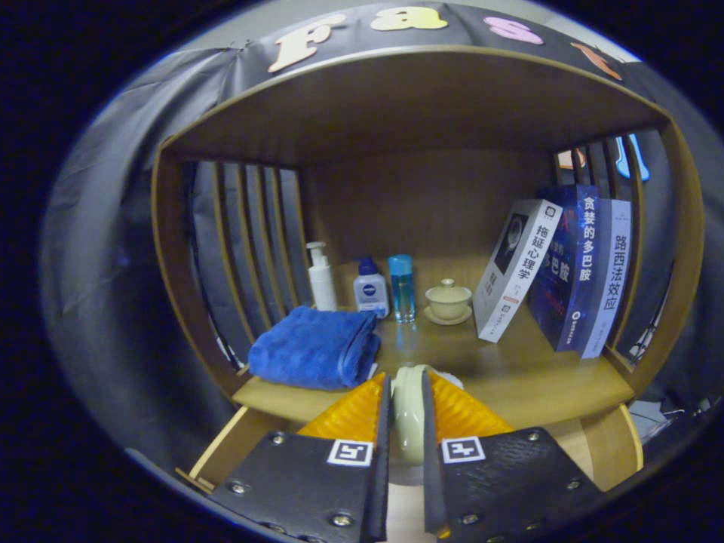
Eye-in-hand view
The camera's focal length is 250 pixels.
Depth check: which is nearer the camera, the deep blue towel at column 316, row 348 or the white pump bottle at column 320, row 277?
the deep blue towel

How do the light brown wooden countertop at column 522, row 377 and the pale green cup at column 407, row 412 compare, which is closer to the camera?
the pale green cup

What's the z-distance of point column 492, row 241 from the camera? Roughly is fine.
0.44 m

